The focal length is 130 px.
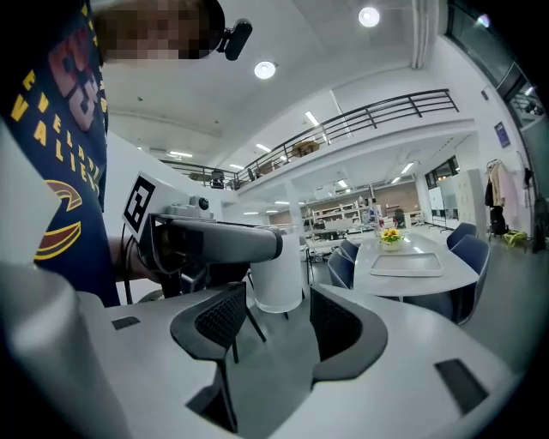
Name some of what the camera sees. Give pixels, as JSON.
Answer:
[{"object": "cup", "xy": [280, 275]}]

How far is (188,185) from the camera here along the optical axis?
2.346 meters

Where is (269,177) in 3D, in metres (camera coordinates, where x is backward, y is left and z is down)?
(-4.015, 0.157, -1.330)

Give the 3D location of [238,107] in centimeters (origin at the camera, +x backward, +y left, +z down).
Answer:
(-372.8, 129.3, -405.3)

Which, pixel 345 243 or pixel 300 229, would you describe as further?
pixel 300 229

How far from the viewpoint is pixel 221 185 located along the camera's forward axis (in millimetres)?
5038

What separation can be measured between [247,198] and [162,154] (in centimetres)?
524.7

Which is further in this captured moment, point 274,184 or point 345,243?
point 274,184

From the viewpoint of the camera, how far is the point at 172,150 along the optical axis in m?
5.062

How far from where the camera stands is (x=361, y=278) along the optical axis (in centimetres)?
59.3

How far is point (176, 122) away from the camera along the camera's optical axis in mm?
3644

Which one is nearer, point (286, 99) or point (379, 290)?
point (379, 290)

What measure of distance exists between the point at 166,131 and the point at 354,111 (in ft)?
22.541

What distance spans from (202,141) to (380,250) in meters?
7.234

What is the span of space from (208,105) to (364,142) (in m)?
5.093

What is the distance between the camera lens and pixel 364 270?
66.7cm

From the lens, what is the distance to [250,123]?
443.9 centimetres

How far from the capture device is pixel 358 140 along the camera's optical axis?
2.395 meters
